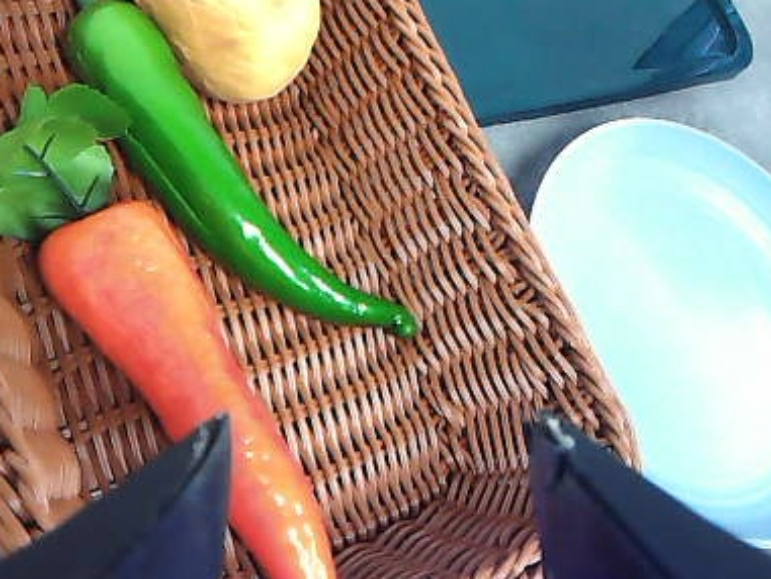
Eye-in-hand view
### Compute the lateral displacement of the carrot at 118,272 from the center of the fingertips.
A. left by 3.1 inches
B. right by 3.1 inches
A

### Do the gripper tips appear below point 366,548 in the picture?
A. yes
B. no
B

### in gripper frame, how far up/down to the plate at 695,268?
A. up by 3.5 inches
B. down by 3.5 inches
B

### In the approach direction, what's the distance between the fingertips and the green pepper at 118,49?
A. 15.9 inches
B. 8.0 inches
B

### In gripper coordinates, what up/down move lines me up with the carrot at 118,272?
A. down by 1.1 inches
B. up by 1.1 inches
A

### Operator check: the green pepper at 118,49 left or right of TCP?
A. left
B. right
A

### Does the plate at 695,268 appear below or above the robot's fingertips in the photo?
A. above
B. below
A

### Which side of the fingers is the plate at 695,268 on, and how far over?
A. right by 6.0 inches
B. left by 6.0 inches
A

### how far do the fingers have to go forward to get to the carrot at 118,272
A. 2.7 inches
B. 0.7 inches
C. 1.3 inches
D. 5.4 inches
D

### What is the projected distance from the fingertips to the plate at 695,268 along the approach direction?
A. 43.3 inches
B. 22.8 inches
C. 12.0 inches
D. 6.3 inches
C

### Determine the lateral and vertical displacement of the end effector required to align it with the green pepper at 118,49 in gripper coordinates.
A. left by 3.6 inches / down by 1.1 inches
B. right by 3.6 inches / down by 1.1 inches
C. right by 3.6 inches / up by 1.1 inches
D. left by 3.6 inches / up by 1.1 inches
D

